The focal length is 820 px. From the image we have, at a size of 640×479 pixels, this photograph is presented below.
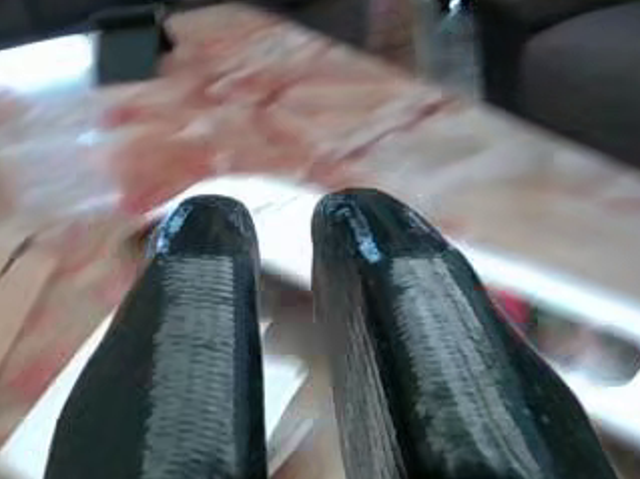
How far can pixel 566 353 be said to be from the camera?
323 millimetres

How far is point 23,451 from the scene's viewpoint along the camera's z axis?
32.4 cm

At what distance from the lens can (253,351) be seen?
6.7cm

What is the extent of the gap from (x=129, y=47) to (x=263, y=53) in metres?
0.14

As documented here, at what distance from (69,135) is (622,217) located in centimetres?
43.5

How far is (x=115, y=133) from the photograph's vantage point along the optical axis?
0.66 meters

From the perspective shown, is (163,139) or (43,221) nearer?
(43,221)

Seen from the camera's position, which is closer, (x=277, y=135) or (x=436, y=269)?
(x=436, y=269)

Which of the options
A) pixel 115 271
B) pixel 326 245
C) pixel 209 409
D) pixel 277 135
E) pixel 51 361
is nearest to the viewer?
pixel 209 409

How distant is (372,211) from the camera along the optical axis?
0.294 ft

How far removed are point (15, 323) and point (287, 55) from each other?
1.558 feet

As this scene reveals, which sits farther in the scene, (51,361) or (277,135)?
(277,135)

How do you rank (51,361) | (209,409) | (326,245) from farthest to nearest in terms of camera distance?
1. (51,361)
2. (326,245)
3. (209,409)

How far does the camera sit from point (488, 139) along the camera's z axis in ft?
1.88

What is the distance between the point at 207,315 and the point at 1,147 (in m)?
0.66

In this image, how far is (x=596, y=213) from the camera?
1.549 ft

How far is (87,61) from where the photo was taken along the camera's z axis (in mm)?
863

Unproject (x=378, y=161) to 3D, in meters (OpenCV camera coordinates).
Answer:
(0.039, -0.054, 0.561)

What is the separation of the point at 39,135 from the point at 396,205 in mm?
642

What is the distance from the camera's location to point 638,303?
1.303 feet

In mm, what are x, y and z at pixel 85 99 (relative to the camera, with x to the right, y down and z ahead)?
(-224, -133, 748)

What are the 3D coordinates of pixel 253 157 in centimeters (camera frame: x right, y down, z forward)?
(-4.9, -5.9, 58.5)

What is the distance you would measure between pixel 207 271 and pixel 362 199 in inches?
1.08
